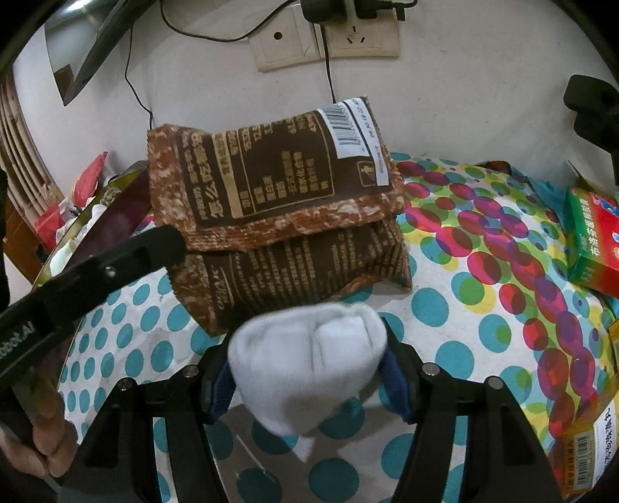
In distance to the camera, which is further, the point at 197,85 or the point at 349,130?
the point at 197,85

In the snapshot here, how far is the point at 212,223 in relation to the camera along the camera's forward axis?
3.88 inches

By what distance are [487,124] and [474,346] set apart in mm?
230

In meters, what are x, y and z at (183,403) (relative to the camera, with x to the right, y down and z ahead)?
(-0.039, 0.044, 0.057)

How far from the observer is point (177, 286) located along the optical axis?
108 millimetres

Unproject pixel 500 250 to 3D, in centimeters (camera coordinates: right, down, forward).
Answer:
(14.3, -0.9, 13.5)

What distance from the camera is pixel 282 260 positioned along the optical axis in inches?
4.24

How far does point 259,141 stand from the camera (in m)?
0.09

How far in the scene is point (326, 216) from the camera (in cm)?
9.8

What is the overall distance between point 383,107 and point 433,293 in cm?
20.9

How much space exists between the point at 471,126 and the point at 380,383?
263mm

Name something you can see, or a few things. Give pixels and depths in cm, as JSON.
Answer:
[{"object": "white sock", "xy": [306, 368], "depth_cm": 8.4}]

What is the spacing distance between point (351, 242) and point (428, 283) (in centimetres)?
6.5

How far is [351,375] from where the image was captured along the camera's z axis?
0.09m

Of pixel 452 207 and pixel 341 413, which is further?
pixel 452 207

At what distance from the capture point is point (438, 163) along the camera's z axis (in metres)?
0.22

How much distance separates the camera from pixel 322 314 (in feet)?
0.33

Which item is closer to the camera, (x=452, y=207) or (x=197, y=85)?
(x=452, y=207)
